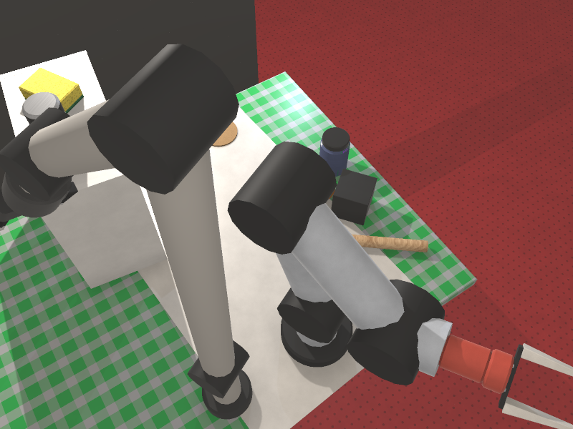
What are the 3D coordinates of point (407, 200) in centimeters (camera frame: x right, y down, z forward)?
(51.0, -5.9, 233.5)

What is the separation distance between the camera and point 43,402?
996 millimetres

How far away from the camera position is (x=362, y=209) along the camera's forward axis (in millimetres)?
1151

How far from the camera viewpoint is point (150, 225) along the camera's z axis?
3.391ft

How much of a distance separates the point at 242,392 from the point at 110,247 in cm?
36.1

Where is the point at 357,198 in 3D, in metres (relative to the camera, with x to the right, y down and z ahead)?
(0.146, -0.033, 1.140)

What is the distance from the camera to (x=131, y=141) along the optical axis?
1.084ft

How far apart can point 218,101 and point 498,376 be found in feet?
1.877

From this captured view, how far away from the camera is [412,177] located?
7.873ft

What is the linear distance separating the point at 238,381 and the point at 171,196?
1.952 feet

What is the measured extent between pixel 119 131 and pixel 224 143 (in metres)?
0.995

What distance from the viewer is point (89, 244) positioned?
99.9cm

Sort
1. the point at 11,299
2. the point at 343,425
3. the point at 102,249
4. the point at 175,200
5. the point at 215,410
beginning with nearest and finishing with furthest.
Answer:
the point at 175,200 < the point at 215,410 < the point at 102,249 < the point at 11,299 < the point at 343,425

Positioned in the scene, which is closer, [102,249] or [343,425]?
[102,249]

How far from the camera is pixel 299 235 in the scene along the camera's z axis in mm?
705

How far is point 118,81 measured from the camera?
1.382 m

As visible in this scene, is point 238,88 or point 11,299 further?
point 238,88

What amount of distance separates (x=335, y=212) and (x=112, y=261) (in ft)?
1.544

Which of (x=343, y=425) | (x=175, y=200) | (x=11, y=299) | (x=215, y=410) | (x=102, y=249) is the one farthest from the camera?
(x=343, y=425)

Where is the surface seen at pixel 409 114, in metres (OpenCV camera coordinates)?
(0.577, -0.470, 2.596)

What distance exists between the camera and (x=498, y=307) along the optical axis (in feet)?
6.813

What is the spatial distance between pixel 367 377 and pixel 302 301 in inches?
46.56
